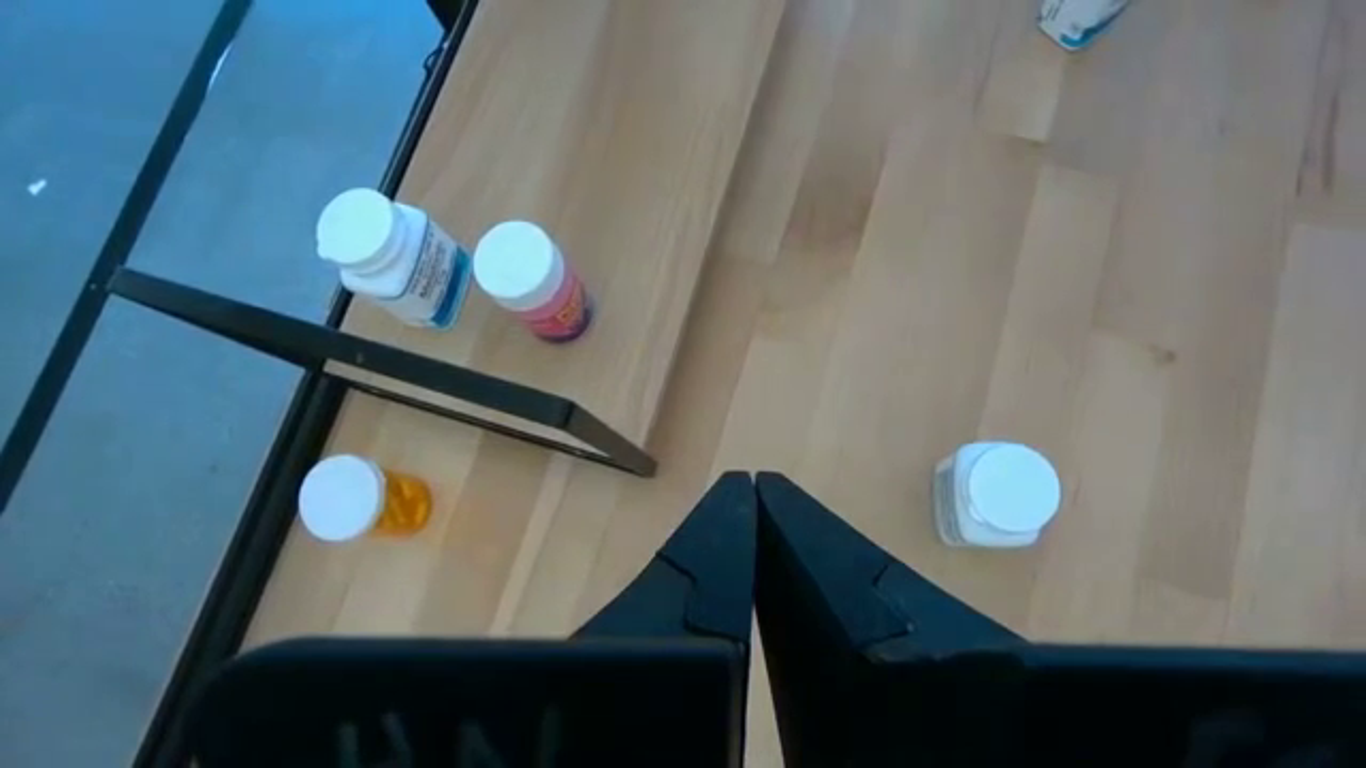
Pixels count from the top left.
<question>The white bottle at (400, 259) less wide than 37 mm?</question>
<answer>no</answer>
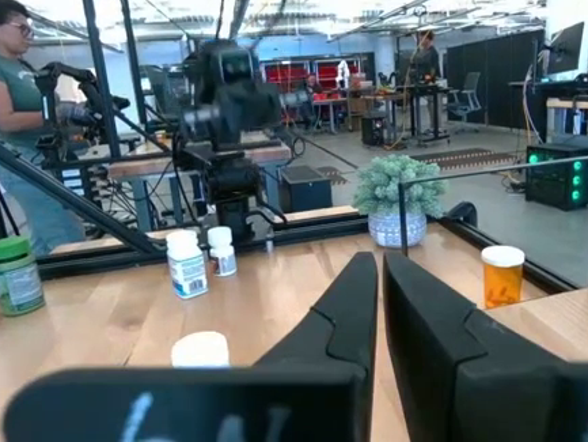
<question>The white-capped white bottle at (185, 252) less wide than 20 mm?</question>
<answer>no</answer>
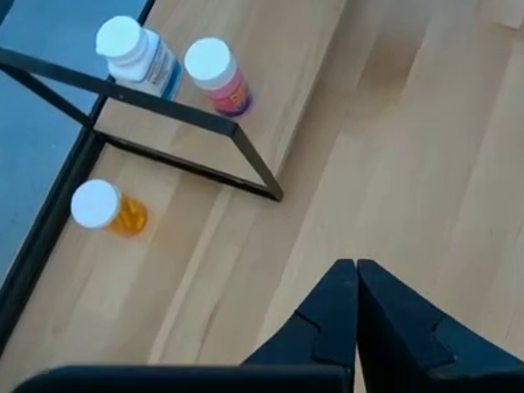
<question>The white cap at (96, 197) less wide than 30 mm?</question>
<answer>no</answer>
